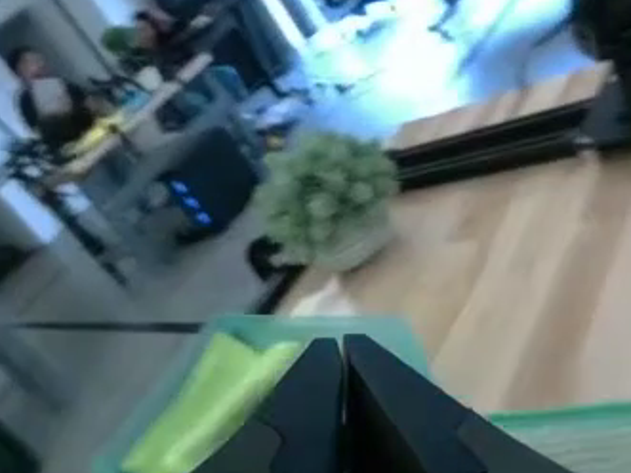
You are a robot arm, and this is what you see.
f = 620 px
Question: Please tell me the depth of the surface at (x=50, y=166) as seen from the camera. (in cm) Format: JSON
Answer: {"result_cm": 341.0}

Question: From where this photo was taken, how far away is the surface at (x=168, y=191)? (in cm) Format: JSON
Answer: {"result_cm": 347.5}

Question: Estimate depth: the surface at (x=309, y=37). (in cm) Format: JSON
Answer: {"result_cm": 466.2}

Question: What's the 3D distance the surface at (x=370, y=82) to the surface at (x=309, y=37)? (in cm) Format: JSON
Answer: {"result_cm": 91.4}

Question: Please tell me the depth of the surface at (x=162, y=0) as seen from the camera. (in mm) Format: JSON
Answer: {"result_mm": 4082}

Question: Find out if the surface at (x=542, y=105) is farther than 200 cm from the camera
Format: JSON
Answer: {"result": false}

